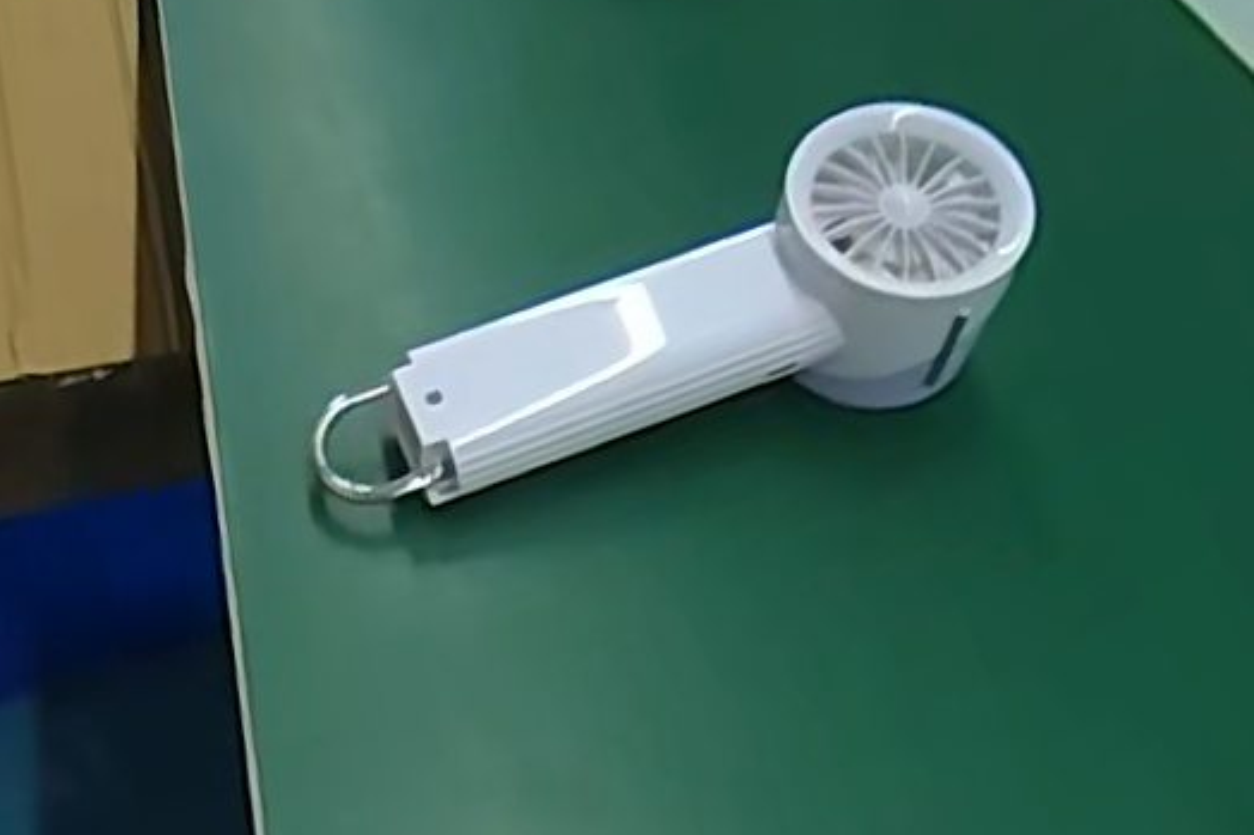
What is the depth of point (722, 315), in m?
0.36
